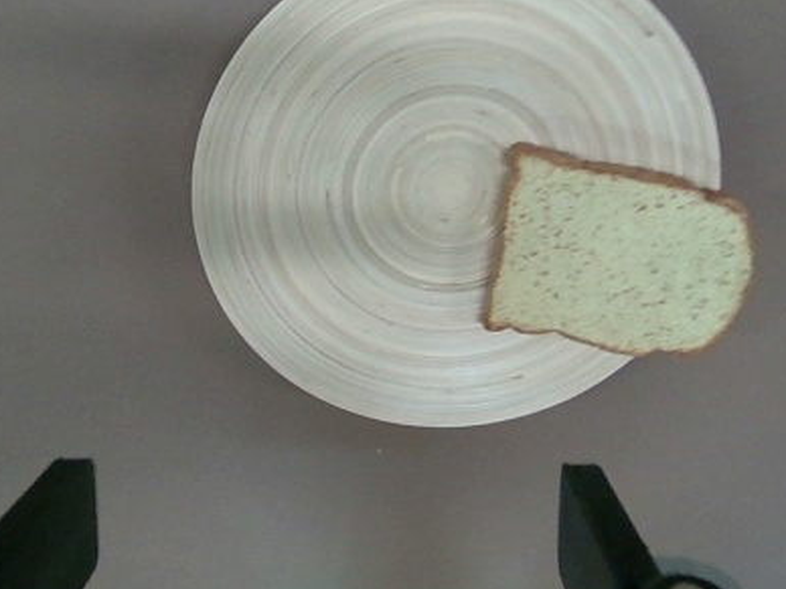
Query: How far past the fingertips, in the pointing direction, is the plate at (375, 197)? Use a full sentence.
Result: Only counting the approach direction, the plate at (375, 197) is forward of the fingertip plane by 30.9 cm.
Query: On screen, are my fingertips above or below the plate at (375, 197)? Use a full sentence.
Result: In the shot, the fingertips are below the plate at (375, 197).
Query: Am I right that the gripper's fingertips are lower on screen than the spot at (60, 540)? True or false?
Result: False.
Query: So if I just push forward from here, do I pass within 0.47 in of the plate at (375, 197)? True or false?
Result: false
